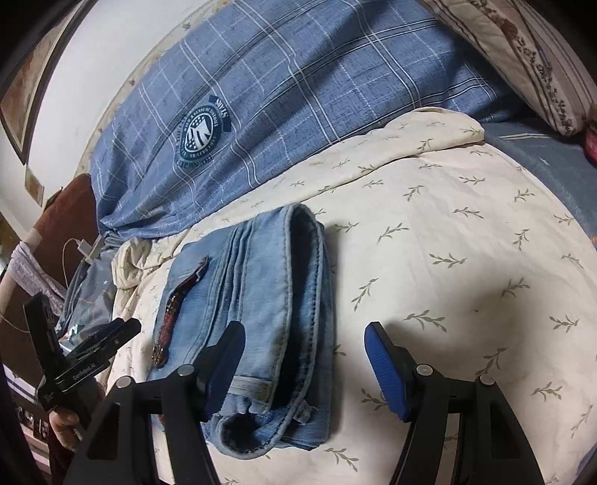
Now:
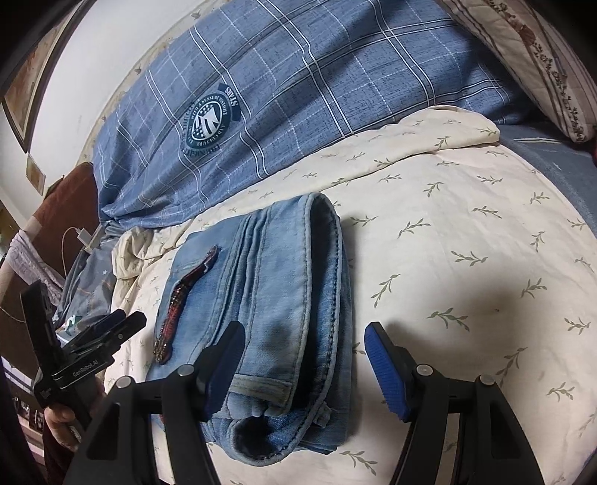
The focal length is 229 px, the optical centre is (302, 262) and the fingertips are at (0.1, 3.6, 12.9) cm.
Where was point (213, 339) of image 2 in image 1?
[205, 343]
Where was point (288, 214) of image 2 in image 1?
[270, 225]
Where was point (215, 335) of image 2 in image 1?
[207, 339]
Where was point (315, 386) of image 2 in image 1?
[296, 385]
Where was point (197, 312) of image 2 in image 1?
[191, 318]
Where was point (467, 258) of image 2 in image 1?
[445, 260]
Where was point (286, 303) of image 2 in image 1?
[269, 309]
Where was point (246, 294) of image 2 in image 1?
[233, 301]
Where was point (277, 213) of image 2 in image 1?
[260, 225]
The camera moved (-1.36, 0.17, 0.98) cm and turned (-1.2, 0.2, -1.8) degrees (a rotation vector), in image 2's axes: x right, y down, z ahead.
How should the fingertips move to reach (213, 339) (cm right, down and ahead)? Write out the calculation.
In image 1: (205, 343)
Lens distortion: too large to triangulate
Depth ~ 15.1 cm
Right of the camera ~ -6.5 cm
Down from the camera ~ 5.6 cm
Offset = (right, down, depth) - fingertips = (-6.5, 5.6, 15.1) - (0.1, 3.6, 12.9) = (-6.6, 2.0, 2.2) cm
Is that point where the fingertips would close? no
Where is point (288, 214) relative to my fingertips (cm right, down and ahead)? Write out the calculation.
In image 1: (270, 225)
Lens distortion: small
Corrected for the turn = (270, 225) rotated by (1.2, -0.2, 1.8) degrees = (270, 219)
Shift in x = 270 - 288 = -18 px
Pixels from centre = 270 - 302 = -32 px
Depth = (focal length * move right - pixels from centre * move ahead) / shift = (229 * (-1.36) - (-32) * 0.98) / (-18) = (-311.44 - (-31.36)) / (-18) = -280.08 / (-18) = 15.6 cm
Right of the camera = (x - centre x) * depth / focal length = (288 - 302) * 15.6 / 229 = -1.0 cm
Down from the camera = (y - centre y) * depth / focal length = (214 - 262) * 15.6 / 229 = -3.3 cm
Offset = (right, down, depth) - fingertips = (-1.0, -3.3, 15.6) - (0.1, 3.6, 12.9) = (-1.1, -6.9, 2.7) cm
Is that point where the fingertips would close? no
